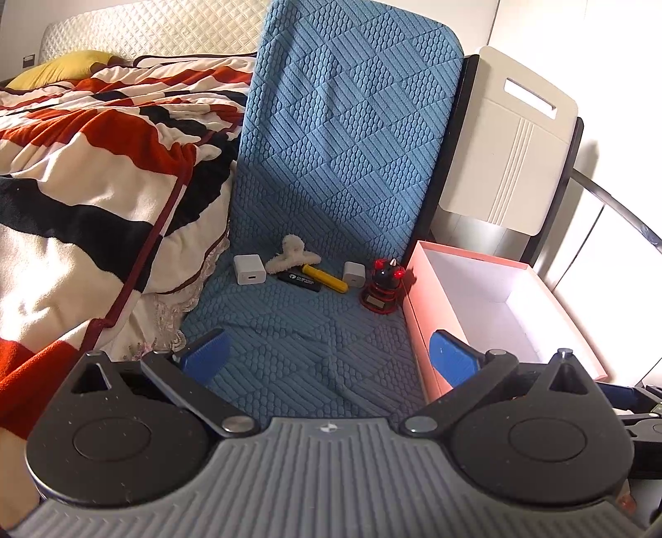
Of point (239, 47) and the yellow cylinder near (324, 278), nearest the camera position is the yellow cylinder near (324, 278).
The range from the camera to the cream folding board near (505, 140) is 50.7 centimetres.
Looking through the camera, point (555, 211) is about 57.9 centimetres away.
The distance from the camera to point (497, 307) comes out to 65.1 centimetres.
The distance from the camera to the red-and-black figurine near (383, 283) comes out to 55.1 centimetres.
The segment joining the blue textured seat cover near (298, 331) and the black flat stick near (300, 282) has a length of 12.1 centimetres.
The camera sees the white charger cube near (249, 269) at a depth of 53.5 centimetres.
